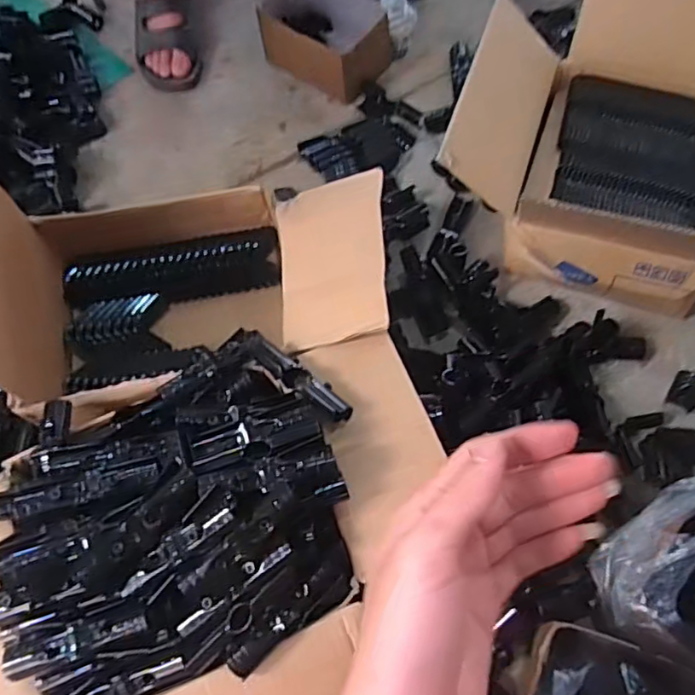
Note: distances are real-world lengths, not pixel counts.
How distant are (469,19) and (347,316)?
0.709 meters

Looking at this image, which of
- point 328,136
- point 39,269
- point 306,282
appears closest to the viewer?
point 306,282

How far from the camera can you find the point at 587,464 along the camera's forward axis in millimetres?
270

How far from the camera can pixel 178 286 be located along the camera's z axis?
0.912 m

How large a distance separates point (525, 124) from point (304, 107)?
40.7 centimetres

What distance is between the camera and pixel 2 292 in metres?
0.710

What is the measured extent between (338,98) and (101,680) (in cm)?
90.1

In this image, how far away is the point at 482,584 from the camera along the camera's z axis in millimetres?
285

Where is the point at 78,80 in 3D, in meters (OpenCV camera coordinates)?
(-0.456, -0.457, 1.101)

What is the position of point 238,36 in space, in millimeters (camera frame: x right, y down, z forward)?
(-195, -568, 1150)

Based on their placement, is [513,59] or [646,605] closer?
[646,605]

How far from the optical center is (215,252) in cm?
91.7

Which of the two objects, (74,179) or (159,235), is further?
(74,179)

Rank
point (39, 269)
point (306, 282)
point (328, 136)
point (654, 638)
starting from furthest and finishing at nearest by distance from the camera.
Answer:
1. point (328, 136)
2. point (39, 269)
3. point (306, 282)
4. point (654, 638)

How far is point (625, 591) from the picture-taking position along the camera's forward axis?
621mm

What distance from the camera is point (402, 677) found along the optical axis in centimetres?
21.9

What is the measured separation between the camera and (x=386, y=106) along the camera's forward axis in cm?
102.3

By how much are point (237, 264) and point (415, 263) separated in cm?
26.5

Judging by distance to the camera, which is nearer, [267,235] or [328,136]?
[267,235]

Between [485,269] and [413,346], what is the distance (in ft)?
0.489

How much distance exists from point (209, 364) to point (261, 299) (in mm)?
220

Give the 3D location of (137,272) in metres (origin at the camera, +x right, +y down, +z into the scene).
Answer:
(-0.299, -0.107, 0.909)

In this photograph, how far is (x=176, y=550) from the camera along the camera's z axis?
22.11 inches
